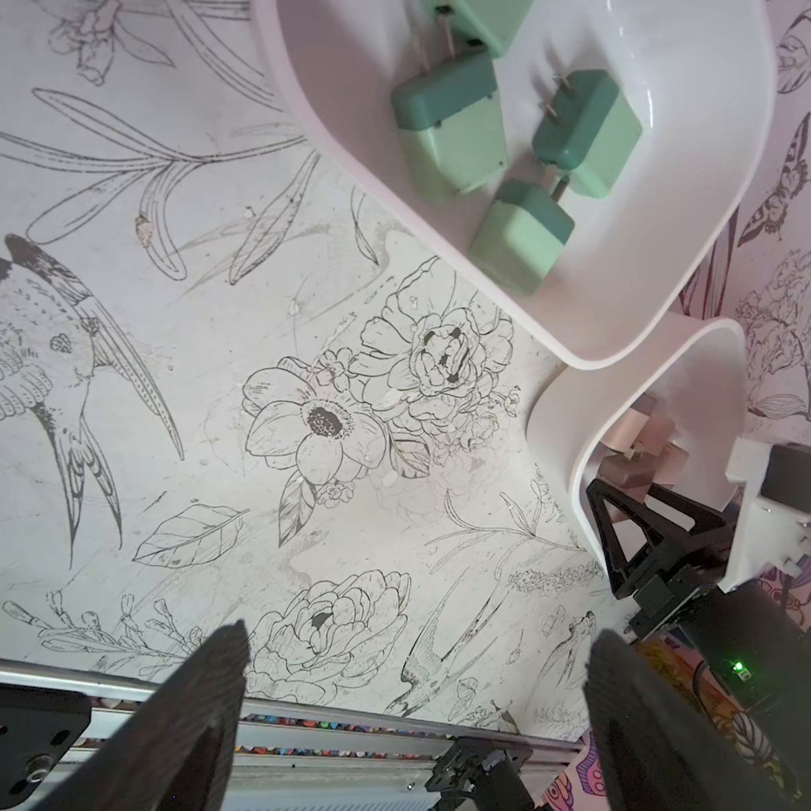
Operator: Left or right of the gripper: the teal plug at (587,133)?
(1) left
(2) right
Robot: (2) right
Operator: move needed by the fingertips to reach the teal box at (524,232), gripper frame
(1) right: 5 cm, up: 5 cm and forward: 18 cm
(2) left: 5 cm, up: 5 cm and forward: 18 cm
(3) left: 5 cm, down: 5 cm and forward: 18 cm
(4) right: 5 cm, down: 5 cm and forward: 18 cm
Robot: (1) right: 5 cm, up: 5 cm and forward: 18 cm
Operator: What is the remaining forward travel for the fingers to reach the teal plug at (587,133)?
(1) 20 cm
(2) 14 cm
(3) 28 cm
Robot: (1) 20 cm
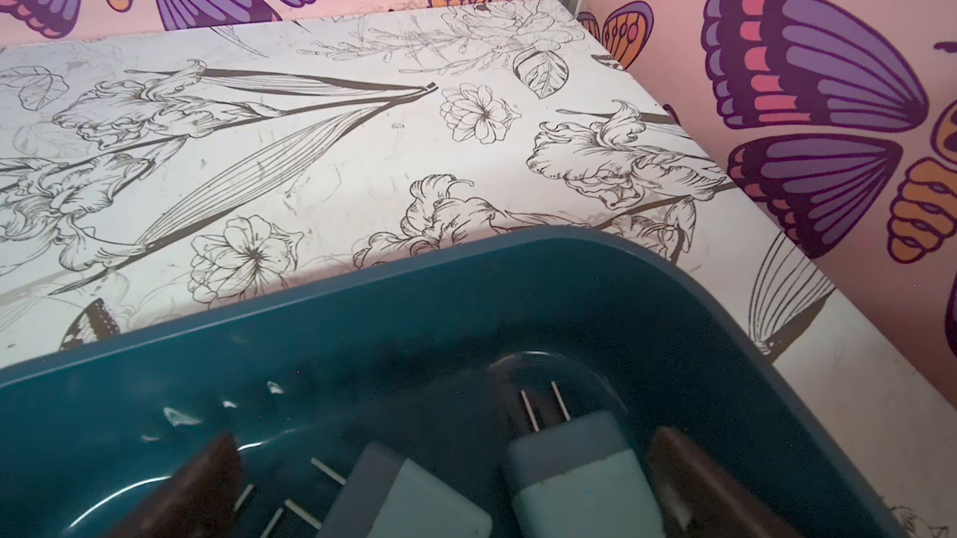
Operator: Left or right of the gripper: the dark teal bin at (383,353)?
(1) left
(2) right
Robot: (1) left
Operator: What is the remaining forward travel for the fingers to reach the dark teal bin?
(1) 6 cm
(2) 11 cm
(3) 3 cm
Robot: (1) 6 cm
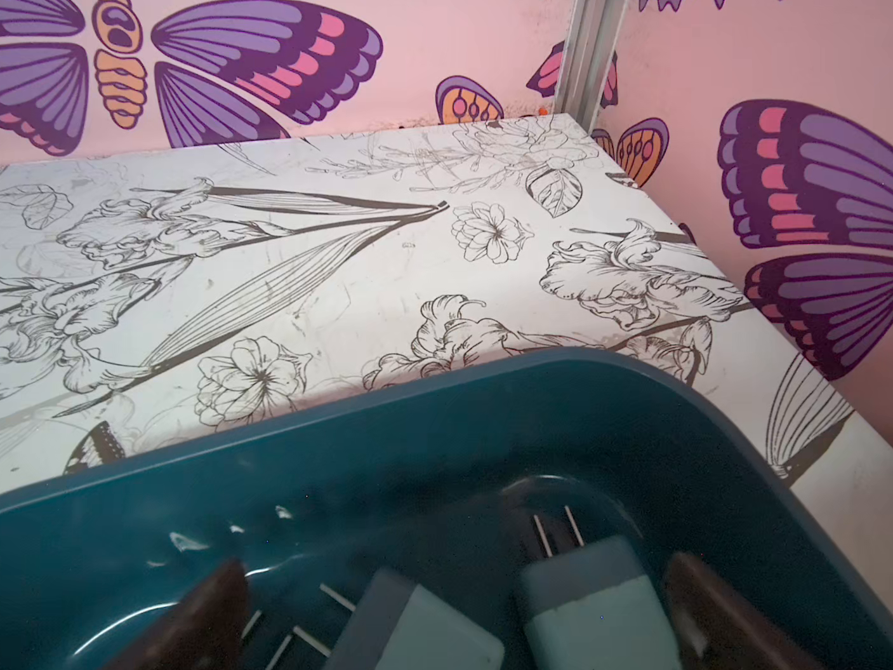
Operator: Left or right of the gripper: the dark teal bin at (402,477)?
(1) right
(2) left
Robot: (2) left
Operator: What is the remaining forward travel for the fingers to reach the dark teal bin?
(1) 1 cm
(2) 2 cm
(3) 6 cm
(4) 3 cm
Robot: (3) 6 cm
